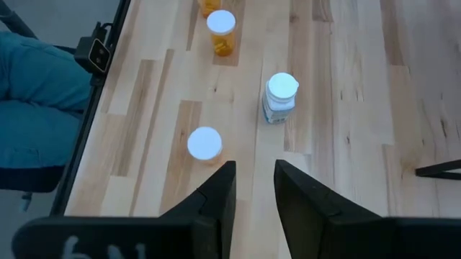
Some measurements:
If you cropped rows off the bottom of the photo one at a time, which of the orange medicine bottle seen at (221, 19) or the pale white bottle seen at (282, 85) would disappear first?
the pale white bottle
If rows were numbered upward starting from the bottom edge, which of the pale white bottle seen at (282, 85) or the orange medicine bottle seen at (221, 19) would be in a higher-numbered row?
the orange medicine bottle
